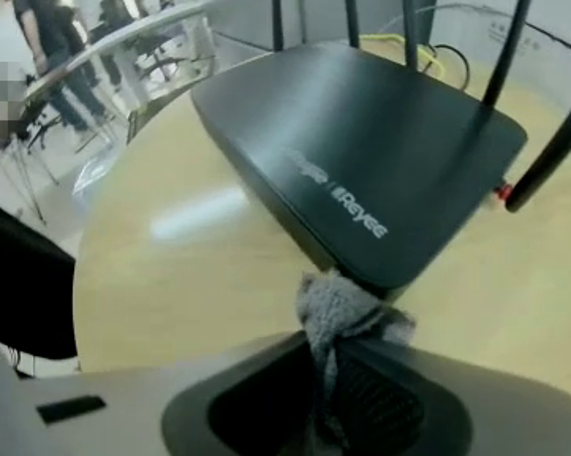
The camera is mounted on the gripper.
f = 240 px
Operator: the depth at the small grey cloth @ (337, 311) (centimeters)? Round it.
Robot: about 10 cm
Operator: Which of the router @ (359, 151) and the point at (351, 258) is the camera farther from?
Robot: the router @ (359, 151)
Operator: Give me the direct distance from the small grey cloth @ (337, 311) to the router @ (359, 151). (in centimeters) Round it.
Robot: about 9 cm
Operator: Pick the farther one: the point at (274, 2) or the point at (219, 254).
Robot: the point at (274, 2)
Operator: What's the distance to the point at (499, 338) from the camera position (centimeters)? Round it.
Robot: about 10 cm
